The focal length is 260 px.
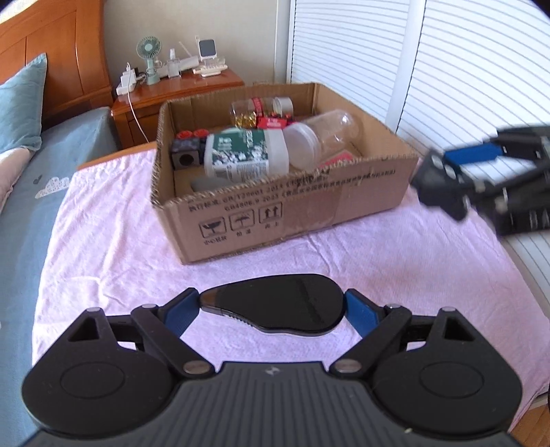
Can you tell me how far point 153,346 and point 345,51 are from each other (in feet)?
3.188

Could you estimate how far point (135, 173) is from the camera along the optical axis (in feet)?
1.050

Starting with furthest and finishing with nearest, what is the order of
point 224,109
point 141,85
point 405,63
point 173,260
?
1. point 141,85
2. point 405,63
3. point 224,109
4. point 173,260

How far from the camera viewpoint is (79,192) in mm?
296

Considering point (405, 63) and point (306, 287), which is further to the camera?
point (405, 63)

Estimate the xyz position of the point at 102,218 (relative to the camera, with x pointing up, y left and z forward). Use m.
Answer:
(0.016, 0.206, 0.265)

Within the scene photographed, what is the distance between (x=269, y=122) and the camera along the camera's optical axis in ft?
1.072

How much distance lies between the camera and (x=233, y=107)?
1.105 ft

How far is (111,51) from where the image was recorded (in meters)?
0.741

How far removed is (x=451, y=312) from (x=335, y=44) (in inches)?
39.25

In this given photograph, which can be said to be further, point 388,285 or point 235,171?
point 235,171

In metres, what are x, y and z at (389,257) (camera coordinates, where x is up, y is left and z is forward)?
(-0.027, -0.118, 0.237)

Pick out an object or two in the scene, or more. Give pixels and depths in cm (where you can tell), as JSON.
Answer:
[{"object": "small fan", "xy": [150, 58], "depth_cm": 75.3}, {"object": "small black cube", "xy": [186, 158], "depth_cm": 28.5}, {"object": "green label", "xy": [246, 156], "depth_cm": 24.1}, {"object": "clear plastic jar", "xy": [330, 134]}, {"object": "cardboard box", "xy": [289, 209], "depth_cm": 21.6}, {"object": "pink cloth", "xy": [113, 240], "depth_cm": 24.3}]

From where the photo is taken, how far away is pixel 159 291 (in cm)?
20.9

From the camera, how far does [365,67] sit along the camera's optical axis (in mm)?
663

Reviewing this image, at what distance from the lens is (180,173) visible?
0.289 meters

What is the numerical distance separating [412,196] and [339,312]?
24.5cm

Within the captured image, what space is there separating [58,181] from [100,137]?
0.230 meters
